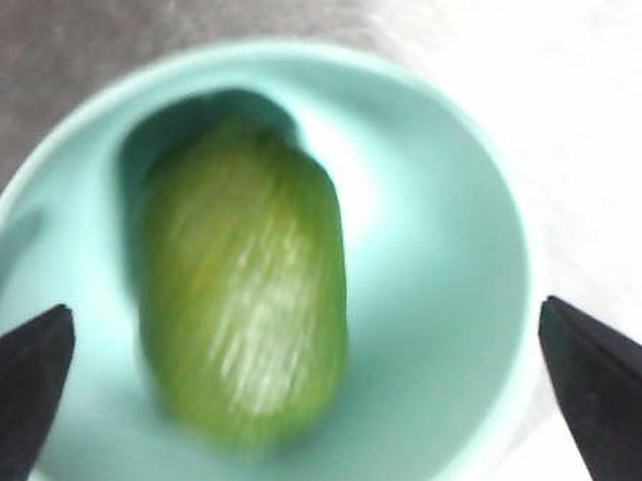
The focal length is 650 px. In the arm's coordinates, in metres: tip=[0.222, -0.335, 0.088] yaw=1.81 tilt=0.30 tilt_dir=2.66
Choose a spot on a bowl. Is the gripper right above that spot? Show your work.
Bowl: pixel (457, 289)
Spot straight below the gripper: (295, 283)
Gap right in the picture ≈ 0.045 m
Gap up in the picture ≈ -0.009 m
Picture right, in the arm's axes = (cos(yaw), sin(yaw)) = (cos(1.81), sin(1.81)) = (-0.237, 0.972)
Picture up, in the arm's axes = (-sin(yaw), cos(yaw)) = (-0.972, -0.237)
Move = gap right × picture right + gap up × picture up = 0.045 × (-0.237, 0.972) + (-0.009) × (-0.972, -0.237) = (-0.002, 0.046) m
New position = tip + move = (0.222, -0.335) + (-0.002, 0.046) = (0.220, -0.289) m
Length of the move = √((-0.002)² + 0.046²) = 0.046 m
Lined up (within 0.02 m)? 0.046 ≥ 0.02, so no
